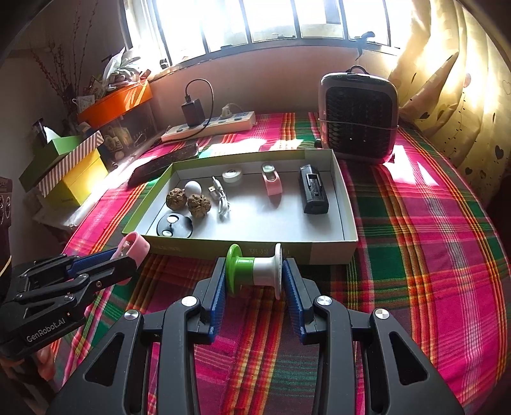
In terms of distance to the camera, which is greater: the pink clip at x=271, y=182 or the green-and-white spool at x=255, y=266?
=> pink clip
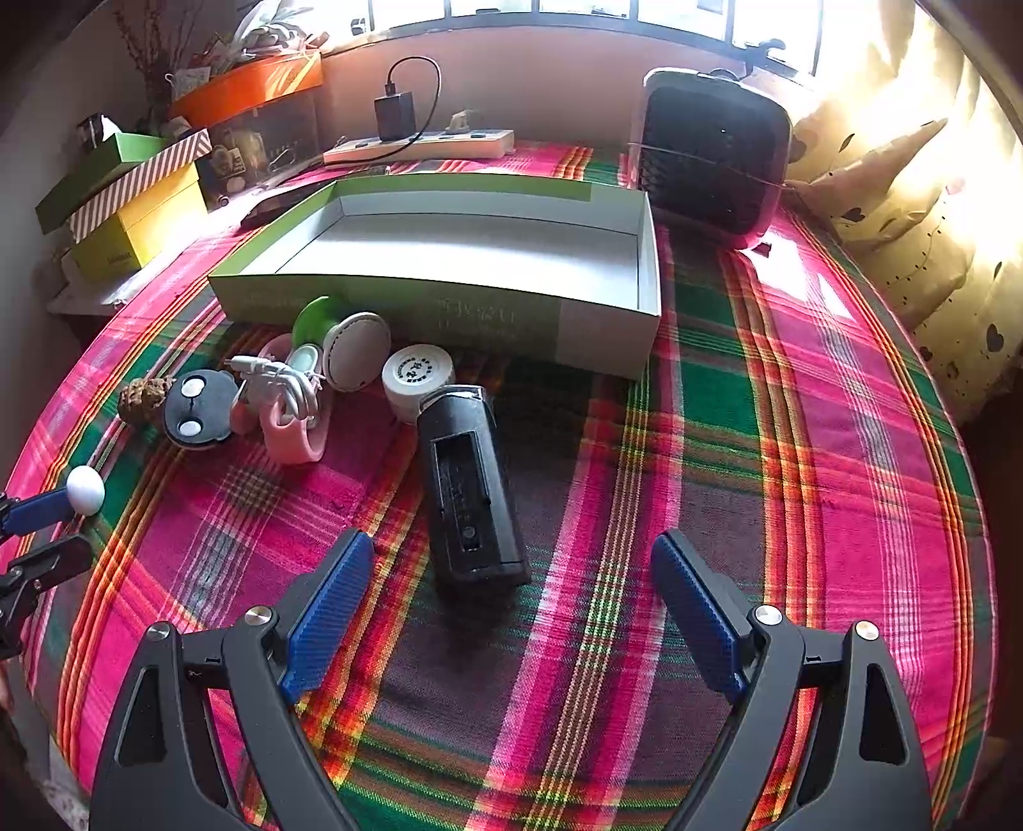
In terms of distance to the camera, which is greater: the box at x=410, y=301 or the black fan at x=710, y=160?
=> black fan
